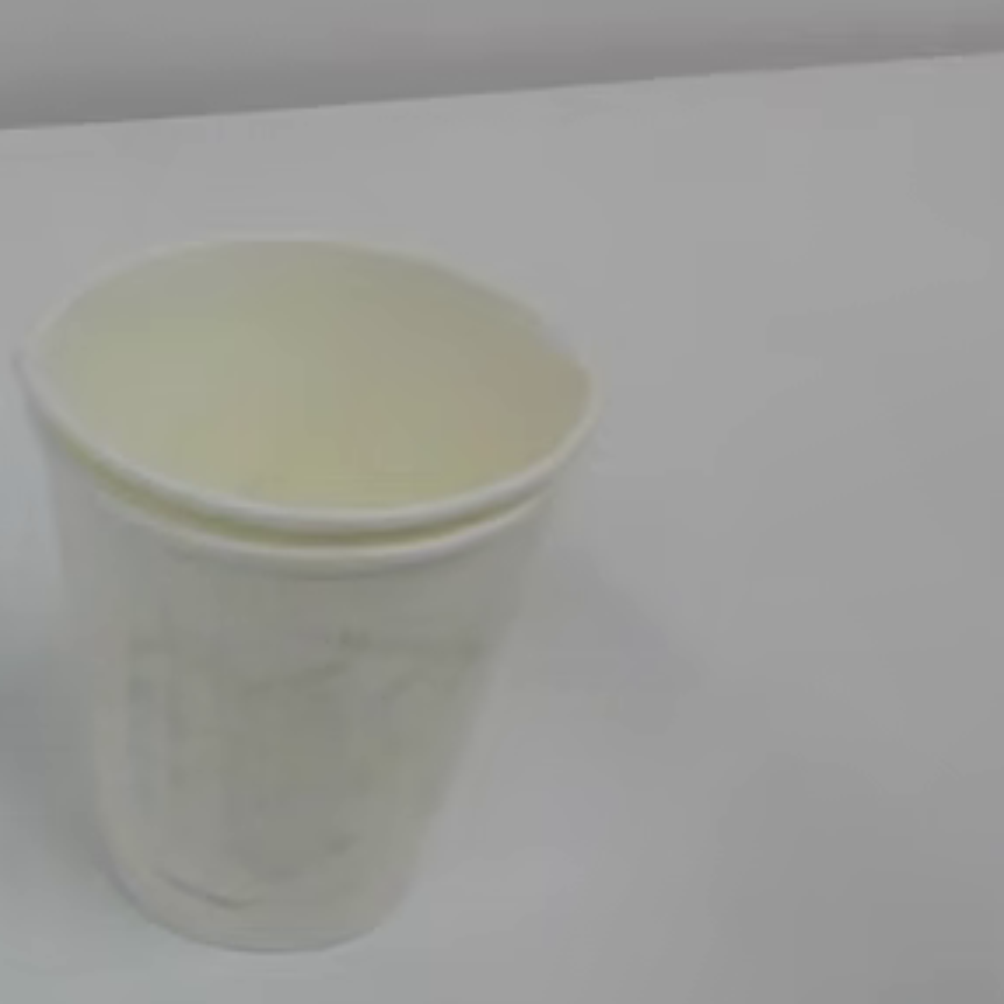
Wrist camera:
Verify: width of the cup @ <306, 442> > 13 cm? Write 1 for yes and 0 for no. 0
How long is it, the cup @ <306, 442>? Around 9.9 cm, longest side.
What depth does the camera see the cup @ <306, 442> at? Looks like 25.1 cm.
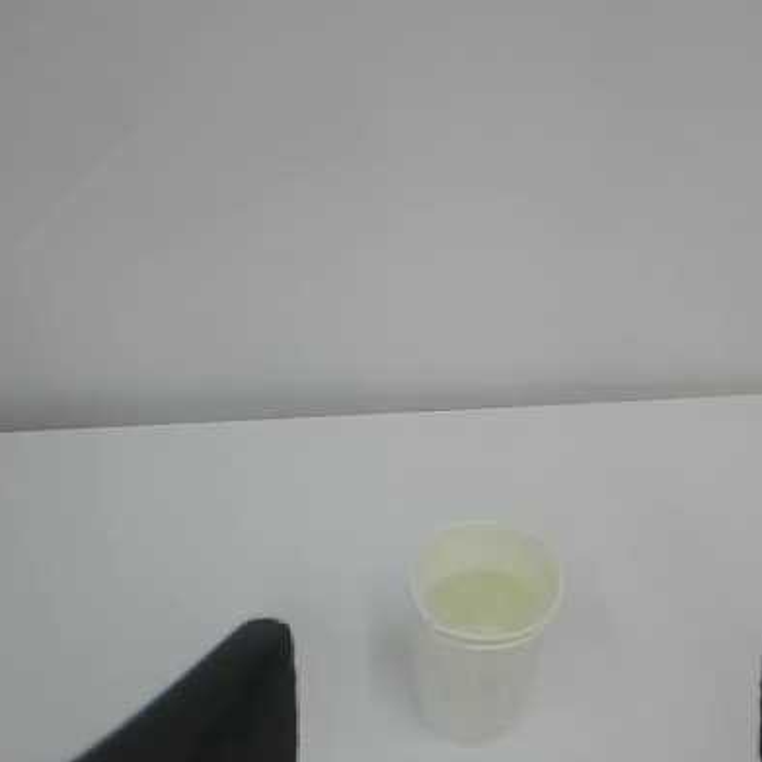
What depth does the camera see the cup @ <484, 583> at? Looks like 46.0 cm.
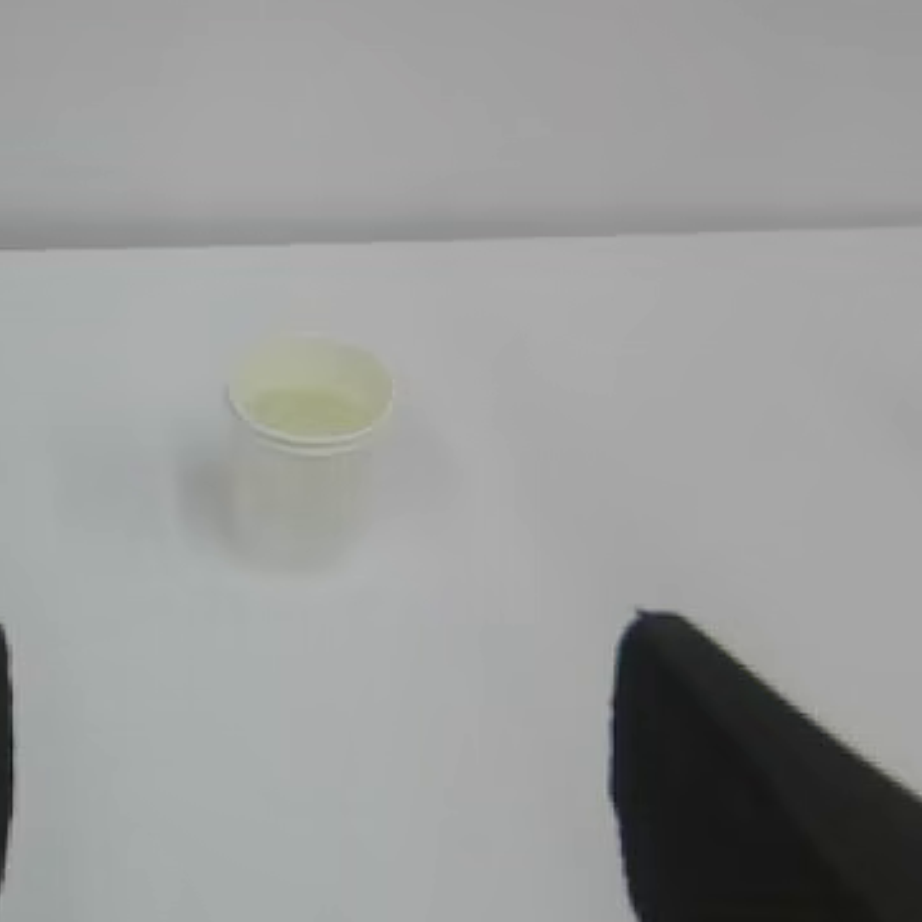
What depth does the camera see the small white paper cup @ <309, 396> at? Looks like 53.4 cm.
